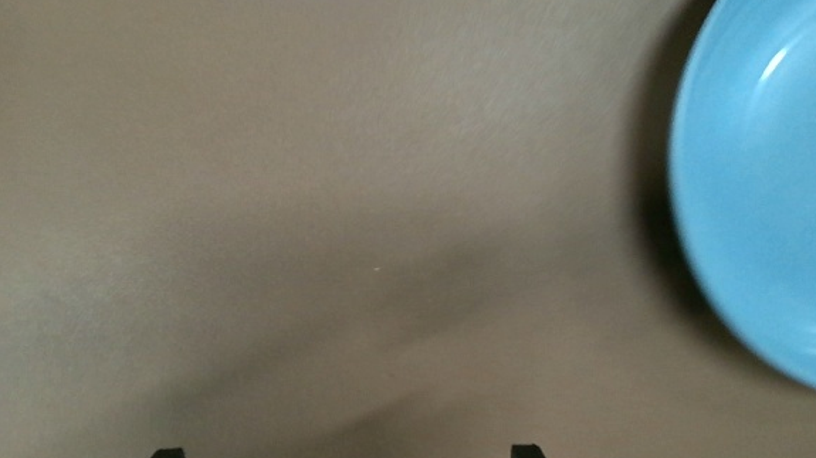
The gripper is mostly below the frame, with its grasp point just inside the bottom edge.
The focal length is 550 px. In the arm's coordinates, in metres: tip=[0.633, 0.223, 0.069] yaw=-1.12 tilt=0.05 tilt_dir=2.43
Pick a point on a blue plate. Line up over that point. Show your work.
Blue plate: at (754, 149)
Spot straight below the gripper: (366, 372)
Offset right in the image ≈ 0.154 m
Offset up in the image ≈ 0.092 m
Image right, in the arm's axes = (cos(yaw), sin(yaw)) = (cos(-1.12), sin(-1.12)) = (0.436, -0.900)
Image up, in the arm's axes = (-sin(yaw), cos(yaw)) = (0.900, 0.436)
Move = offset right * image right + offset up * image up = 0.154 * (0.436, -0.900) + 0.092 * (0.900, 0.436) = (0.150, -0.098) m
Goal = tip + move = (0.633, 0.223) + (0.150, -0.098) = (0.783, 0.125) m
Length of the move = sqrt(0.150^2 + (-0.098)^2) = 0.179 m
Lined up before moving (within 0.02 m)? 0.179 >= 0.02, so no
